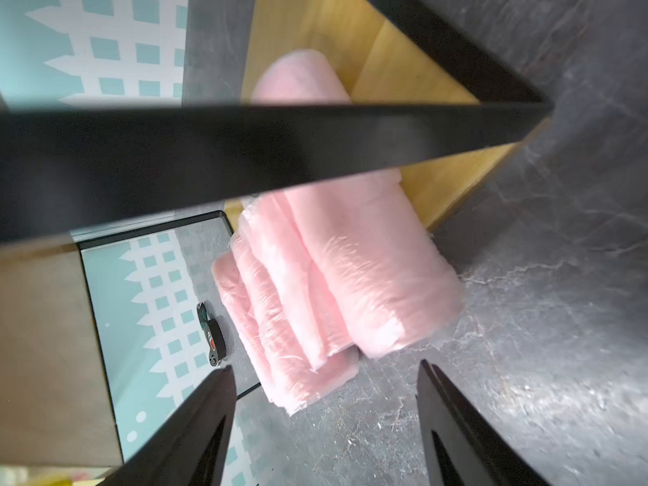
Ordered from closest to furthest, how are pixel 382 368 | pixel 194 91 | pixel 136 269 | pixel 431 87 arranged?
pixel 431 87
pixel 382 368
pixel 194 91
pixel 136 269

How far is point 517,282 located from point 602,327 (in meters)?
0.028

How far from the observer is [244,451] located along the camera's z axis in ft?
2.409

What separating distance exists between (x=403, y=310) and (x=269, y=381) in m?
0.168

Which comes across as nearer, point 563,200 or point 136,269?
point 563,200

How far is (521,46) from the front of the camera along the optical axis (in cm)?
9.6

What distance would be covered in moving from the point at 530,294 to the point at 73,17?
529 mm

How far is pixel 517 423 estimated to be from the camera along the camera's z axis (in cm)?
13.3

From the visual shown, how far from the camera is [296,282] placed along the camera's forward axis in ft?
0.492

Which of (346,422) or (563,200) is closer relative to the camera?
(563,200)

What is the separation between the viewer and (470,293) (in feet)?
0.445

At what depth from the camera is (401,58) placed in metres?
0.123

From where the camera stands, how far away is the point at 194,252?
665 millimetres

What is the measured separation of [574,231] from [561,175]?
0.019 m

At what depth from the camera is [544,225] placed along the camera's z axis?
105 mm

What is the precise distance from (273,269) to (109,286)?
2.589 ft

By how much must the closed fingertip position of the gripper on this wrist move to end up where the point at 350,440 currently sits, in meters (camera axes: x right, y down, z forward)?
(0.025, 0.129, 0.170)

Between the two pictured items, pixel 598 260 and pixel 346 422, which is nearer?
pixel 598 260

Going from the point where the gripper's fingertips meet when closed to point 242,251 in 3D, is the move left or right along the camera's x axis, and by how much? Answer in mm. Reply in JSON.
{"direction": "left", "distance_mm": 68}

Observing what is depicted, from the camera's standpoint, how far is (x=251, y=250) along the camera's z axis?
8.52 inches

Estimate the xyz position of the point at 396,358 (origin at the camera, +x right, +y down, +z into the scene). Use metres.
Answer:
(0.049, 0.073, 0.188)

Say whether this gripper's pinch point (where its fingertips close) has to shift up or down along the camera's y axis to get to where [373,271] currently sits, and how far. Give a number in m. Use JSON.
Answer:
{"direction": "up", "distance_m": 0.038}

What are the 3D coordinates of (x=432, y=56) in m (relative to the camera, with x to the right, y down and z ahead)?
(0.045, -0.073, 0.113)

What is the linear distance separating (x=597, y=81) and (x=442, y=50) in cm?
5.2

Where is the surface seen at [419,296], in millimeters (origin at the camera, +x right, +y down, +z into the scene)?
(36, 19, 104)

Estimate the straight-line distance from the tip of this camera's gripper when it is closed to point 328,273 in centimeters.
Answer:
4.4

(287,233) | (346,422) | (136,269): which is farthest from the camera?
(136,269)
